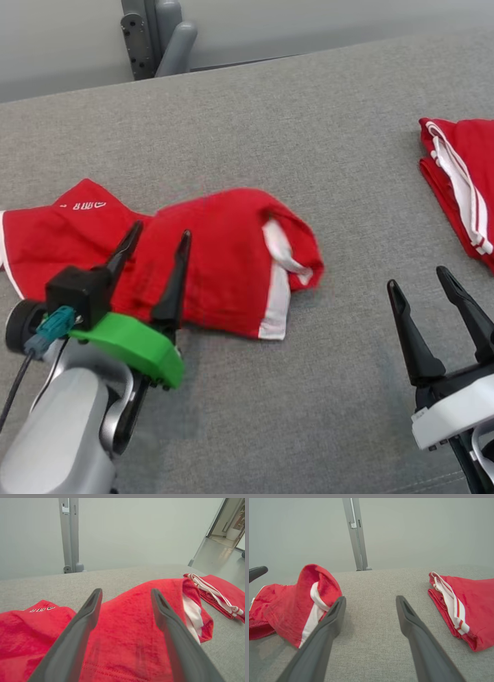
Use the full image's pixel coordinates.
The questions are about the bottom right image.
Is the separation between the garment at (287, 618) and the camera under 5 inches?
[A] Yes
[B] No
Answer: [B]
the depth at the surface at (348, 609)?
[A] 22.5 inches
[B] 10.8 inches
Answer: [B]
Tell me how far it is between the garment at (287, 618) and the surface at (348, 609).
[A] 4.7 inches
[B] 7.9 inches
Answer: [A]
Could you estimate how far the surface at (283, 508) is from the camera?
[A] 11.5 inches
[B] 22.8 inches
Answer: [B]
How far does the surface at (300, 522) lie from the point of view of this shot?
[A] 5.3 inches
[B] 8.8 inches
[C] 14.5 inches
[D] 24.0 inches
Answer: [D]
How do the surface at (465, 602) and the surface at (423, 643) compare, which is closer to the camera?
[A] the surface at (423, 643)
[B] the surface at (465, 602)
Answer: [A]
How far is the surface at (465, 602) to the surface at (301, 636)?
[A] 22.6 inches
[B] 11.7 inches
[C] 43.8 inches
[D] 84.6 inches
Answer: [B]
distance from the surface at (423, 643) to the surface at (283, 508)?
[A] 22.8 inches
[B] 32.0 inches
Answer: [B]
